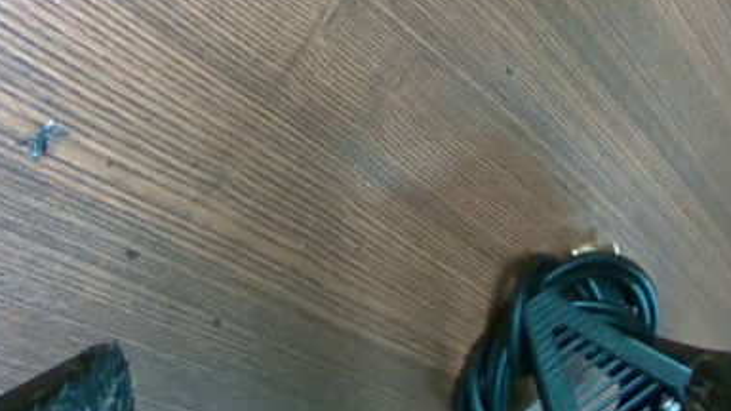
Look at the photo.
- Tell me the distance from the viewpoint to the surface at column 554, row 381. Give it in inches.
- I'd say 9.2 in.
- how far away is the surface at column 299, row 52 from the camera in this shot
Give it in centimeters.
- Roughly 20.4 cm.
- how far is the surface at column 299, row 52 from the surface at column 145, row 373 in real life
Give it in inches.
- About 4.5 in, straight-line.
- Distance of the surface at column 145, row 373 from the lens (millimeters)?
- Its depth is about 202 mm.
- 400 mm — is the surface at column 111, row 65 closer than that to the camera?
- Yes.
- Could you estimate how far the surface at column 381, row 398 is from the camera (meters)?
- 0.254 m, roughly.
